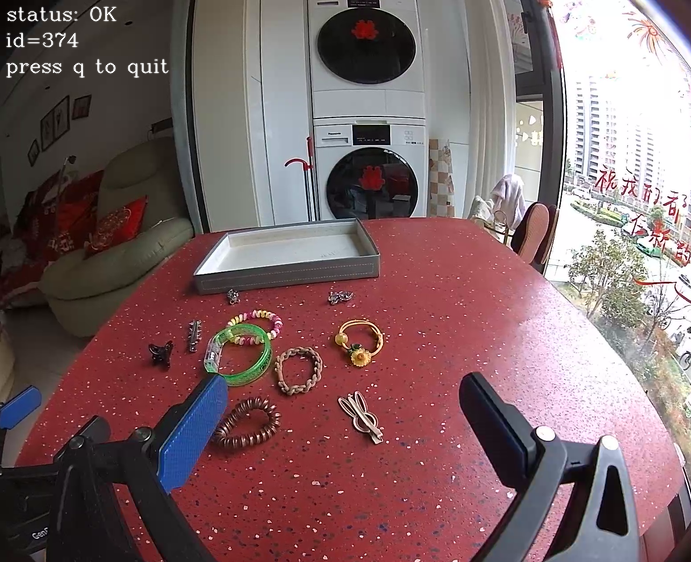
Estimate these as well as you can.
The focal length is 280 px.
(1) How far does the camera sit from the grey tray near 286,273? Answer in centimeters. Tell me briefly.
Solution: About 40 cm.
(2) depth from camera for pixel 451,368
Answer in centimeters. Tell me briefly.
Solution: Close to 25 cm.
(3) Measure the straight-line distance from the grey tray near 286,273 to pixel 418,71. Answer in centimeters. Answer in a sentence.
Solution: That's roughly 138 cm.
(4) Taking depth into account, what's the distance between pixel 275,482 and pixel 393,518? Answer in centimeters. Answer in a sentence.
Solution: It comes to 9 cm.
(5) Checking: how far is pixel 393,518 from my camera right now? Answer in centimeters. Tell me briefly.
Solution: Somewhere near 13 cm.
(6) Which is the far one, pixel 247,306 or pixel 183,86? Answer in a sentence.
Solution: The farther one is pixel 183,86.
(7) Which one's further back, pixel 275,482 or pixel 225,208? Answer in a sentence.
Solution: It's pixel 225,208.
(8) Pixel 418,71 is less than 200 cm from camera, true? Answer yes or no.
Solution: yes
